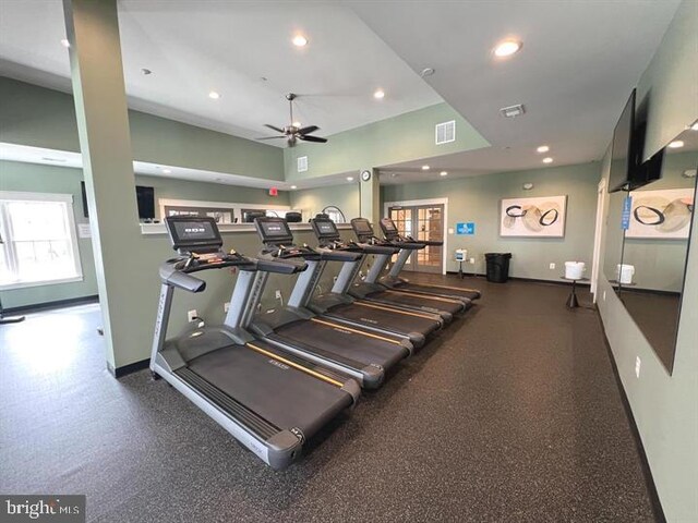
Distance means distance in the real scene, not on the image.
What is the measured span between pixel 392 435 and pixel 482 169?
632cm

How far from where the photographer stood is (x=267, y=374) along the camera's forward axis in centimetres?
237

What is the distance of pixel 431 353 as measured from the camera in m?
3.20

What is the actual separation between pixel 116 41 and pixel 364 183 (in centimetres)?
442

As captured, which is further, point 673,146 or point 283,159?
point 283,159

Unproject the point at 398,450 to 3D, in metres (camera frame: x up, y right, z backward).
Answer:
(-1.18, 0.31, -1.81)

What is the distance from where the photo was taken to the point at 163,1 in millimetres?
2760

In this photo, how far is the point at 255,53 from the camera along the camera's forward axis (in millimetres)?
3615

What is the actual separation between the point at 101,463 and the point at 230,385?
2.61 feet

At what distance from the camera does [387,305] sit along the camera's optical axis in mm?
4383

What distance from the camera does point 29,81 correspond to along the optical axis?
4.07 metres

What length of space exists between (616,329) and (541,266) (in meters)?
4.38

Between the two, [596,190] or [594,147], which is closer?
[594,147]

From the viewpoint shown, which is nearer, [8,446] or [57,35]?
[8,446]

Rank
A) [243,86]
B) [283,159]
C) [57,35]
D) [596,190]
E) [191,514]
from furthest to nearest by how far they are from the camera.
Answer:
[283,159] > [596,190] > [243,86] > [57,35] > [191,514]

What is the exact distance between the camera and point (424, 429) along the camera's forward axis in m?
1.99

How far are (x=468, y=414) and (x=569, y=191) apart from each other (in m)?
6.26

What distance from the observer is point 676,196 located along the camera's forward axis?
5.06 feet

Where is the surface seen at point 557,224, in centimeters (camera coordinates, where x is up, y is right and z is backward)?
(81, 462, -643)

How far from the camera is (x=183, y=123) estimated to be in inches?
230

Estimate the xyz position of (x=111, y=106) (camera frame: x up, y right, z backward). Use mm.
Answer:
(1384, -2113, -2588)

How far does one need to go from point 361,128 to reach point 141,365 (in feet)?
18.6

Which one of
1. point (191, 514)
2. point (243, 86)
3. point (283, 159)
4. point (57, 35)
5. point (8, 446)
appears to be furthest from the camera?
point (283, 159)
